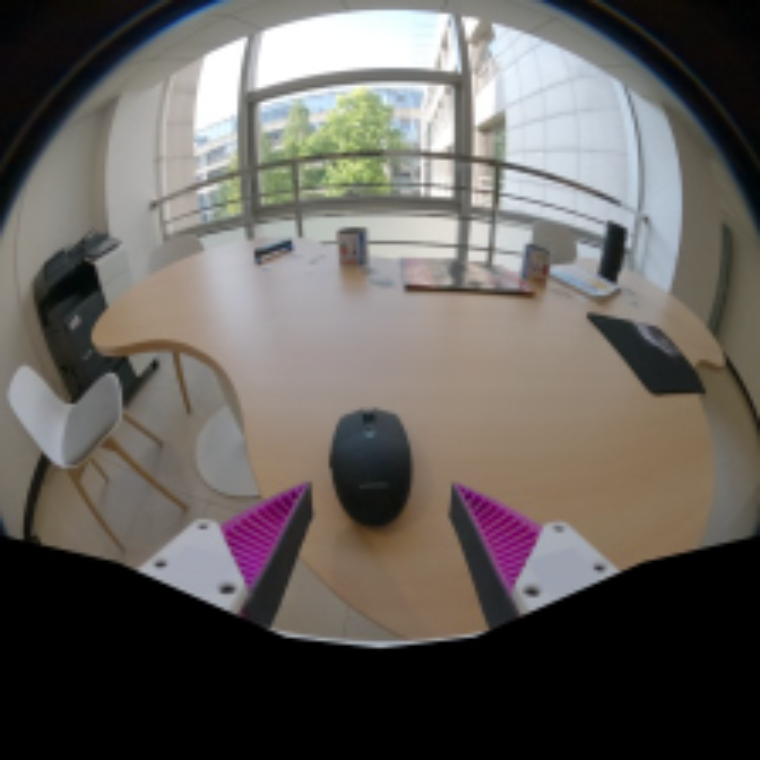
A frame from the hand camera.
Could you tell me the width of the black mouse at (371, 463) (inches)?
roughly 2.2 in
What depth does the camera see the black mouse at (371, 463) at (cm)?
roughly 21.2 cm
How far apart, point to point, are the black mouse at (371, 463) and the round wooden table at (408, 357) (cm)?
roughly 18.8 cm
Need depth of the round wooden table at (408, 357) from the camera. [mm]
roughly 372 mm
